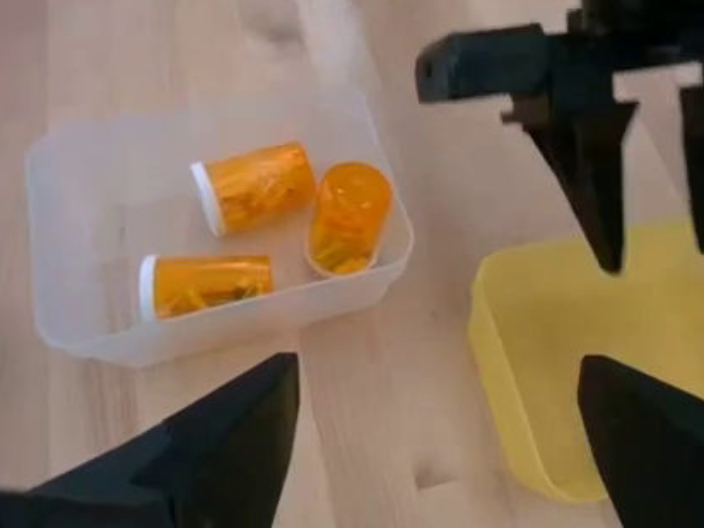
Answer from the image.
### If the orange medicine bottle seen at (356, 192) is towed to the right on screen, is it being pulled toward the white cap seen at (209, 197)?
No

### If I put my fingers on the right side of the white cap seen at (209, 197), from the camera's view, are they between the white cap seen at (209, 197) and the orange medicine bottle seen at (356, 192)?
Yes

